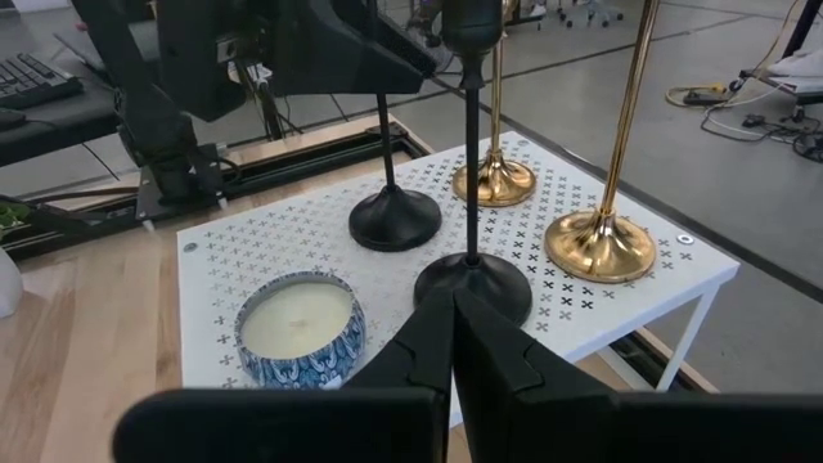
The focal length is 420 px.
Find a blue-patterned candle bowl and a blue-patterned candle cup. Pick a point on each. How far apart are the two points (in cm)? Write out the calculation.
Blue-patterned candle bowl: pixel (306, 372), depth: about 18.2 cm
Blue-patterned candle cup: pixel (289, 322), depth: about 20.0 cm
Offset in the image plane: about 2.2 cm
Depth offset = 20.0 - 18.2 = 1.8 cm
Straight-line distance = sqrt(offset in the image plane^2 + depth offset^2) = sqrt(2.2^2 + 1.8^2) = 2.8 cm
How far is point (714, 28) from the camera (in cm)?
371.7
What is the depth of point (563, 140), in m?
2.437
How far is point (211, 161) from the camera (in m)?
0.671
